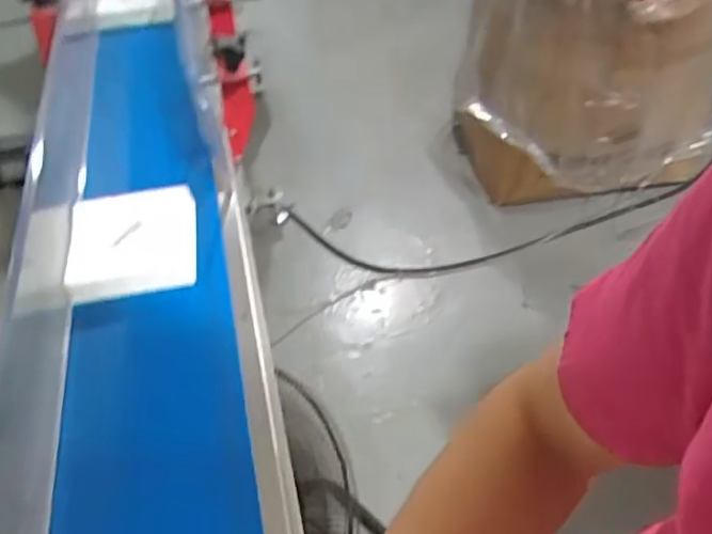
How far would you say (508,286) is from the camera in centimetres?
166.2

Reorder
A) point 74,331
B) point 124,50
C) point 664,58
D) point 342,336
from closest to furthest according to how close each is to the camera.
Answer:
point 74,331, point 124,50, point 664,58, point 342,336

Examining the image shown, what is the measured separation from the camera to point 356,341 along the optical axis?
1687 mm

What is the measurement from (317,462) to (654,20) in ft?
3.764

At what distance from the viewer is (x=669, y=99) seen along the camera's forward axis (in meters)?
1.591

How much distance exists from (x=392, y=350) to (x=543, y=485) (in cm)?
122.7

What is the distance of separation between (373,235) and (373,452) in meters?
0.697

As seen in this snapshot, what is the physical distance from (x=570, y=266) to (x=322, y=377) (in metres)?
0.700

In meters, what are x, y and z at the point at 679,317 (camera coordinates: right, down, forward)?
(0.116, 0.018, 0.234)

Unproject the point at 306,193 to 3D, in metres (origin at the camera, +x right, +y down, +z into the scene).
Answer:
(-0.139, -0.208, 1.852)

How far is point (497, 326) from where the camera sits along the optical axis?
1621 millimetres

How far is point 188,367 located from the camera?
2.139 feet

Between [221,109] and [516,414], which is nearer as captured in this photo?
[516,414]

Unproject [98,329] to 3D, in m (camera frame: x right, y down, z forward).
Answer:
(-0.247, 0.060, 0.626)

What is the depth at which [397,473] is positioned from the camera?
53.80 inches

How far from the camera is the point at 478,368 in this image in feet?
5.295

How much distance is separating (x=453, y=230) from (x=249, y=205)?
0.585 m

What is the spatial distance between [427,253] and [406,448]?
24.53 inches

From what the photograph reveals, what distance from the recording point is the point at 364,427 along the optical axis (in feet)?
4.850

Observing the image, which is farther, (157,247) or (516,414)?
(157,247)

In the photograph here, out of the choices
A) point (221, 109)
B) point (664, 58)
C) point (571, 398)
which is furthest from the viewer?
point (664, 58)

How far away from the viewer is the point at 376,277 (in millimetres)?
1757

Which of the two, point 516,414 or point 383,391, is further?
point 383,391
